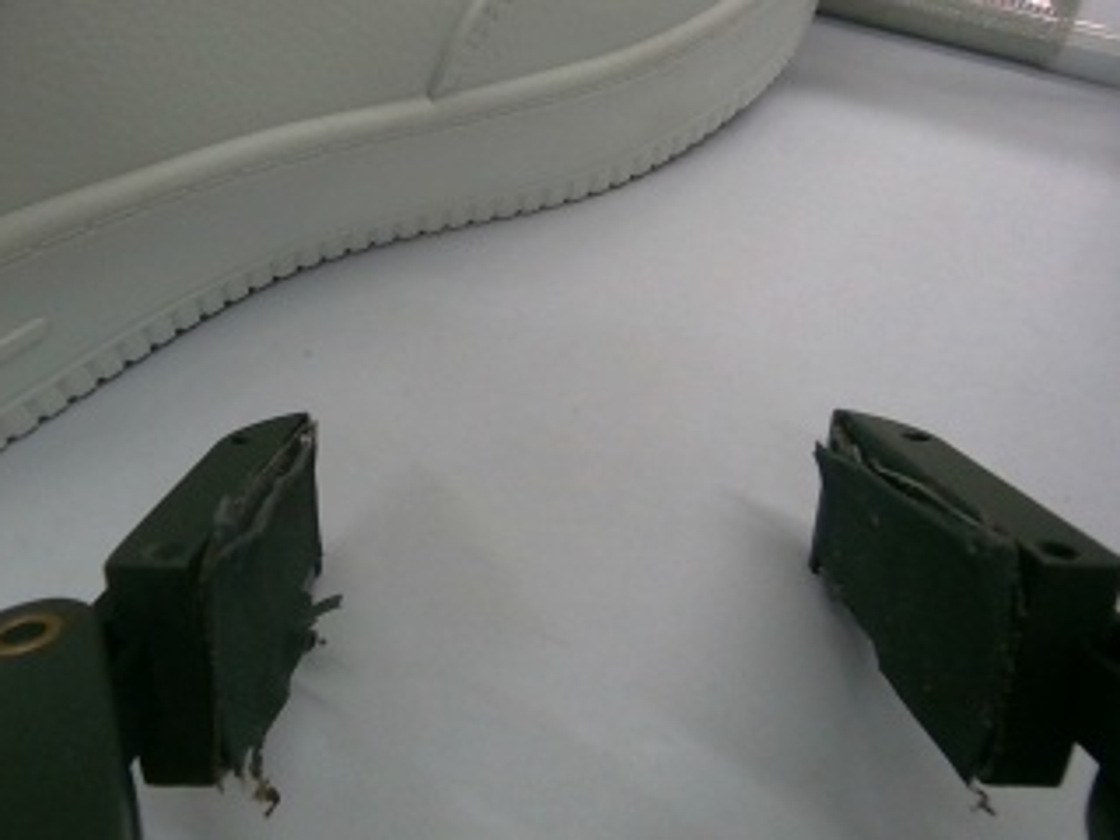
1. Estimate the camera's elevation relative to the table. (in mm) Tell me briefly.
The camera is at 97 millimeters.
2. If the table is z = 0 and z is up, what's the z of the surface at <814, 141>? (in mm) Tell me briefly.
Its height is 0 millimeters.
